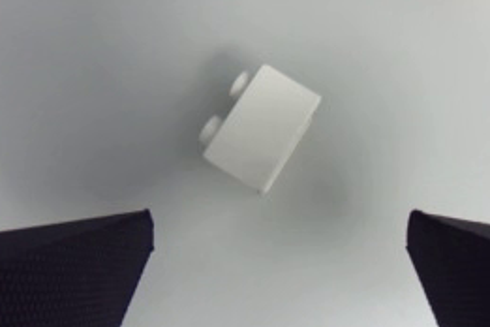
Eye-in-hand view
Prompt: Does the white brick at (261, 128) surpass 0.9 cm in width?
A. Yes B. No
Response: A.

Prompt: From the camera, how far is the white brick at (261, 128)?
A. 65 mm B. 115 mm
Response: B.

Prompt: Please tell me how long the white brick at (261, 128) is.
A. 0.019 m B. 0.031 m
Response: B.

